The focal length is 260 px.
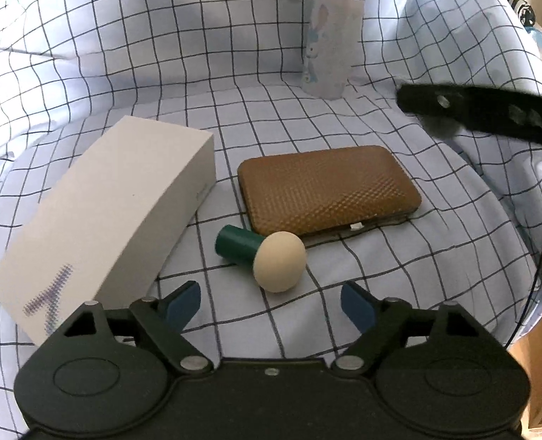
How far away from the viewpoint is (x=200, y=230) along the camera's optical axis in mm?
192

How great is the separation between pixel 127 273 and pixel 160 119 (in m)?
0.208

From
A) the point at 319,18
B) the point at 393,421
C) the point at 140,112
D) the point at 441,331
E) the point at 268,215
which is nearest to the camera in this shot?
the point at 393,421

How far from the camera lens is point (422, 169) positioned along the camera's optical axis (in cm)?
25.0

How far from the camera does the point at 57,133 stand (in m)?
0.245

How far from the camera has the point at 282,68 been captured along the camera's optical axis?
33.4 centimetres

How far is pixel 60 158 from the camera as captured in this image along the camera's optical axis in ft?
0.727

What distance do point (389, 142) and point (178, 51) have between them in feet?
0.942

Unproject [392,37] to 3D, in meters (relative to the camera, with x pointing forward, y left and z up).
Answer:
(0.312, -0.193, 0.292)

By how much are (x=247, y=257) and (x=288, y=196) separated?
57mm

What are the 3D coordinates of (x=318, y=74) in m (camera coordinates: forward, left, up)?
(0.298, -0.060, 0.187)

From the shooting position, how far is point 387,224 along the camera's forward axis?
0.198 m

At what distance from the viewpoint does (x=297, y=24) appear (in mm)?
291

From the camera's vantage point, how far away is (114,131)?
176 mm

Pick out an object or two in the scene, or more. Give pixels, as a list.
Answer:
- checked sheet [341,276]

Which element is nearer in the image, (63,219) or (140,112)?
(63,219)

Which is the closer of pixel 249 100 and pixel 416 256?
pixel 416 256

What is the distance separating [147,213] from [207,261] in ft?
0.195
